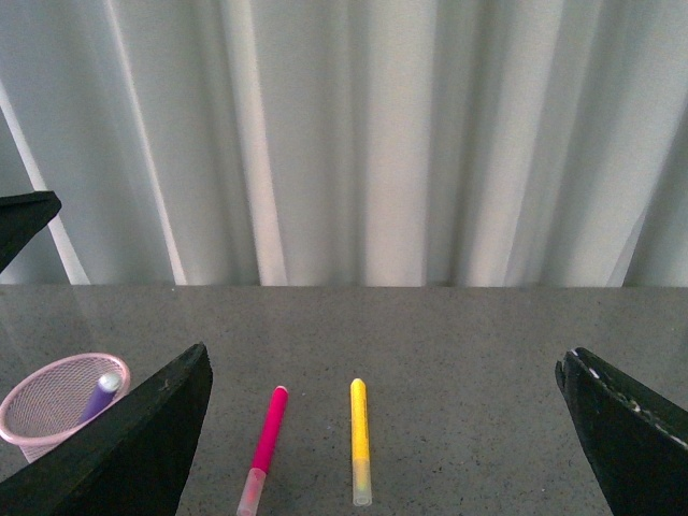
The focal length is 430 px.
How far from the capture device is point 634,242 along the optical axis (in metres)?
0.607

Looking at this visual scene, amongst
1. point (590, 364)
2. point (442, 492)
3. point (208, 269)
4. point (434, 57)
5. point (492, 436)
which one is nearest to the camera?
point (590, 364)

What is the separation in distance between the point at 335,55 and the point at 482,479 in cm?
48.3

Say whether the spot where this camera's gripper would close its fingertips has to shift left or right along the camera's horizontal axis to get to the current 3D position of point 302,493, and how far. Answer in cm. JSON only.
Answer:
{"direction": "left", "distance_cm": 4.3}

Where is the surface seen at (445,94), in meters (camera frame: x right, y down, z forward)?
(0.128, -0.214, 0.538)

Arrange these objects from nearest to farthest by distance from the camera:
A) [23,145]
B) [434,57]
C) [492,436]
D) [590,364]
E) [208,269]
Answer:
[590,364], [492,436], [434,57], [23,145], [208,269]

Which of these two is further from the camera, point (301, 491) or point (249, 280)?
point (249, 280)

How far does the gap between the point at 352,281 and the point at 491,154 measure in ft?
0.933

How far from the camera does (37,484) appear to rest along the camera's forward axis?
6.0cm

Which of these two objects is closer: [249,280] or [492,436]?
[492,436]

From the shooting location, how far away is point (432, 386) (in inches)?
18.50

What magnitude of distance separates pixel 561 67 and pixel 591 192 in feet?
0.590

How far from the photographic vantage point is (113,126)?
0.584m

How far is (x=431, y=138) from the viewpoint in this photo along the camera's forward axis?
1.788ft

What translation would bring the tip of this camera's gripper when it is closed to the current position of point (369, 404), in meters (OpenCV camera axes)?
(0.018, 0.126, 0.347)

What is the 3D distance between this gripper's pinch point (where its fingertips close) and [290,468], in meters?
0.331

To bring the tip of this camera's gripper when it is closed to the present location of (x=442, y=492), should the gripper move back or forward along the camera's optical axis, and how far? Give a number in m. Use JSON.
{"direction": "forward", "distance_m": 0.261}

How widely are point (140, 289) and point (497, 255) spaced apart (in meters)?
0.540

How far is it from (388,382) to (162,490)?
1.363ft

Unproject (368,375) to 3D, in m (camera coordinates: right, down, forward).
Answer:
(0.027, 0.128, 0.486)

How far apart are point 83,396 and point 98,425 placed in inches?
14.48

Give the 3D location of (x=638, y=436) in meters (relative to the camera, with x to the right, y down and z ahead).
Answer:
(0.052, 0.031, 0.075)

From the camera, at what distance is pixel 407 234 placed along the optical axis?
617 mm

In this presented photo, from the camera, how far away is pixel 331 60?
0.518 m

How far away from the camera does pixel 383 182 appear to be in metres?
0.578

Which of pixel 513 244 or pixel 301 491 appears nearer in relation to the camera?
pixel 301 491

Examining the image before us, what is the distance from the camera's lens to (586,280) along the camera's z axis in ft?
2.136
